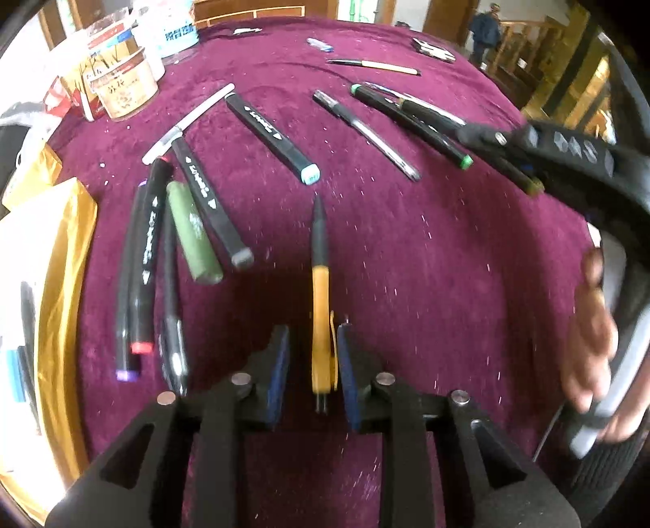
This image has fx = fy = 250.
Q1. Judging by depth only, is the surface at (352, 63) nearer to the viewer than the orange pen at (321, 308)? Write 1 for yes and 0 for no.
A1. 0

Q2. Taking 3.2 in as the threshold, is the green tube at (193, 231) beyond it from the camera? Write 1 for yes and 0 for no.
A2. 1

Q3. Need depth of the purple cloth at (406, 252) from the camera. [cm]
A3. 15.5

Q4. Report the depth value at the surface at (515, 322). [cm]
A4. 13.8

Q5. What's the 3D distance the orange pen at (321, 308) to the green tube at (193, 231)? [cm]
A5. 8.7

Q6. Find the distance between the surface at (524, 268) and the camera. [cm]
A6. 15.5

